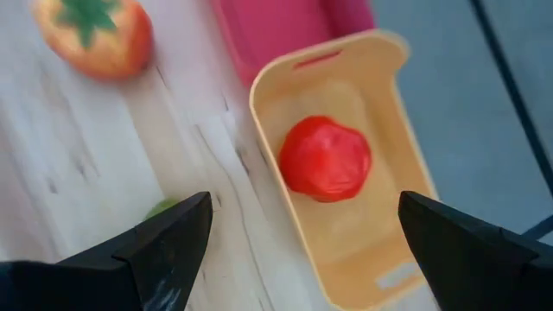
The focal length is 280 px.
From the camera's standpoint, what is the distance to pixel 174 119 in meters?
0.263

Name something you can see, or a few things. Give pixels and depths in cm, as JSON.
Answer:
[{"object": "orange-yellow bin", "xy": [379, 250], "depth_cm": 28.3}]

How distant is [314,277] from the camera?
283 millimetres

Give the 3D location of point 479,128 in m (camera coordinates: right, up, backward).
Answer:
(0.974, 0.145, -1.361)

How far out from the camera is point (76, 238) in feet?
0.784

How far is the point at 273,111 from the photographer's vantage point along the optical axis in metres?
0.279

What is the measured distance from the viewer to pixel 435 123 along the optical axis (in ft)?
4.303

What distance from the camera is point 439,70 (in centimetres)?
133.9

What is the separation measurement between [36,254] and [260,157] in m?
0.207

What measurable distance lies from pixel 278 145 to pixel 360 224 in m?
0.120

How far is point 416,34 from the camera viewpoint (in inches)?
52.25

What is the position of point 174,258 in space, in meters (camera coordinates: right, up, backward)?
(-0.029, -0.028, -0.076)

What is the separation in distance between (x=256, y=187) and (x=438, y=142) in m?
1.288

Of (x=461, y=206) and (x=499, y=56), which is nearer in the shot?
(x=461, y=206)

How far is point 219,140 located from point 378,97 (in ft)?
0.532

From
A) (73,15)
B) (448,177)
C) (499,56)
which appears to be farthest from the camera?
(499,56)

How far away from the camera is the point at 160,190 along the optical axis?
0.840 ft

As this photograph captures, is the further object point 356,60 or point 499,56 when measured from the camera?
point 499,56
